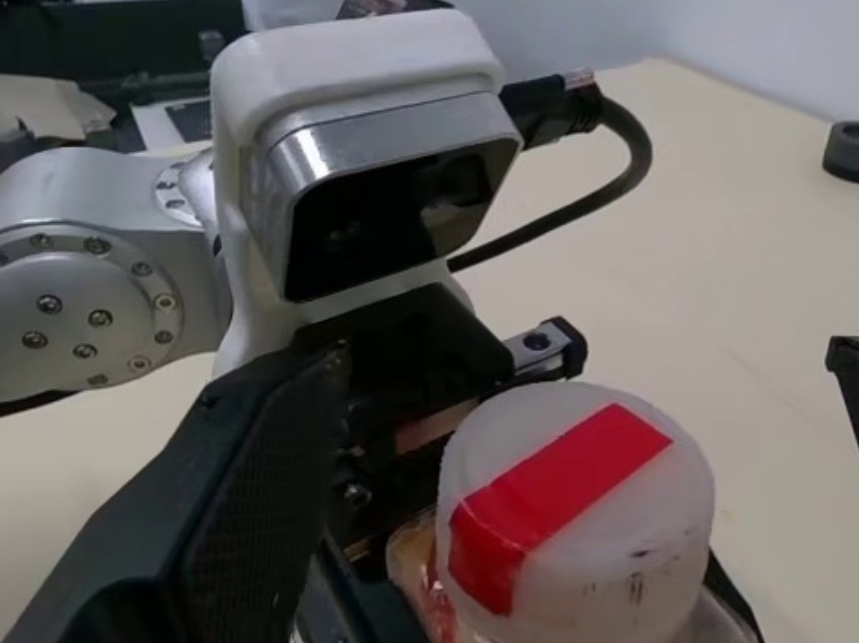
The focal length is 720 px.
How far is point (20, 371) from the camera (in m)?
0.197
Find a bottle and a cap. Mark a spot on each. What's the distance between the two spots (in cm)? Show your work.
Bottle: at (552, 573), depth ≈ 9.3 cm
Cap: at (572, 524), depth ≈ 9.7 cm
Difference across the image ≈ 0.6 cm
Depth difference = 9.7 - 9.3 = 0.4 cm
Straight-line distance = √(difference across the image² + depth difference²) = √(0.6² + 0.4²) = 0.7 cm
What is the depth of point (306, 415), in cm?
8.4
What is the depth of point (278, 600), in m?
0.073
